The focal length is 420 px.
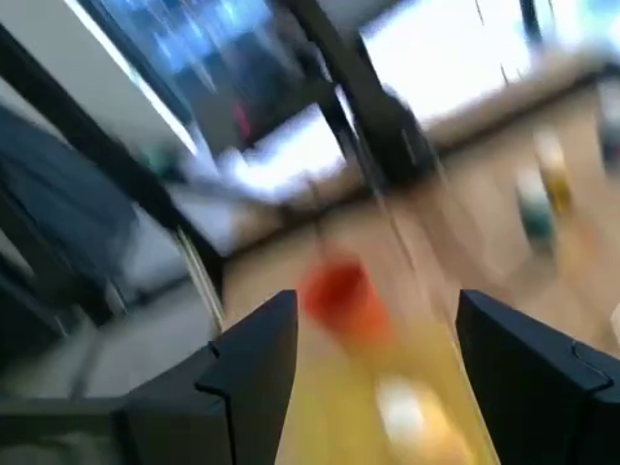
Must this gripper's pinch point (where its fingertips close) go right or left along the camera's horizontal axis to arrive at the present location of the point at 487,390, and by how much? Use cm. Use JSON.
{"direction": "right", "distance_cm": 1.8}

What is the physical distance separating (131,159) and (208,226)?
6.88 inches

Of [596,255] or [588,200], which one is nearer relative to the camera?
[596,255]

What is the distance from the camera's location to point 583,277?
17.45 inches

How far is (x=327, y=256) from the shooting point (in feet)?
2.230

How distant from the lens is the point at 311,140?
958 mm

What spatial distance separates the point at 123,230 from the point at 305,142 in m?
2.604

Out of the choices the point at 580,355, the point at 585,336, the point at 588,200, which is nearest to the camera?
the point at 580,355

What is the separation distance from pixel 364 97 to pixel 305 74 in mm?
493

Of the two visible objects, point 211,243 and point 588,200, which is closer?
point 588,200

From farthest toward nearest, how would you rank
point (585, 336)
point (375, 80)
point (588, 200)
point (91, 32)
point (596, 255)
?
point (91, 32)
point (375, 80)
point (588, 200)
point (596, 255)
point (585, 336)

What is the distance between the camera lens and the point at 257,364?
7.0cm

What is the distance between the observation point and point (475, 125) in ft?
2.277

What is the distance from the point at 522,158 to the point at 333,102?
47.5 cm

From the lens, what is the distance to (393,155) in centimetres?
66.2

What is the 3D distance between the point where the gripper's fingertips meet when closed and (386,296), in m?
0.470

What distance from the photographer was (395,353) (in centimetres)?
47.1

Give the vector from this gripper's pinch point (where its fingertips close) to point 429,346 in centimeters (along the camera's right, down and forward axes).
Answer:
(11.9, 11.4, 36.5)

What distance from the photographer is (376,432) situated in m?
0.449

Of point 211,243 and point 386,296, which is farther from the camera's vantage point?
point 211,243

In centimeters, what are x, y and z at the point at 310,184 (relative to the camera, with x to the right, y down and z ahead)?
(0.3, -9.7, 83.9)

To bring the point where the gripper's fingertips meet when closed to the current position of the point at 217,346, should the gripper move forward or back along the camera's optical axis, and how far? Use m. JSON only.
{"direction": "back", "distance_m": 0.034}

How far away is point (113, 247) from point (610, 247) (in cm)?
307.5

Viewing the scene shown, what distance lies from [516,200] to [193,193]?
489 millimetres

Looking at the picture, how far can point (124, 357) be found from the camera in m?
2.163

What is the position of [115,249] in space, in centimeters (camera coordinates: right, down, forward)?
(-134.1, 12.1, 300.3)

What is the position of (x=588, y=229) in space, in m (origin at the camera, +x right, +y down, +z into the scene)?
(0.337, -0.004, 0.476)
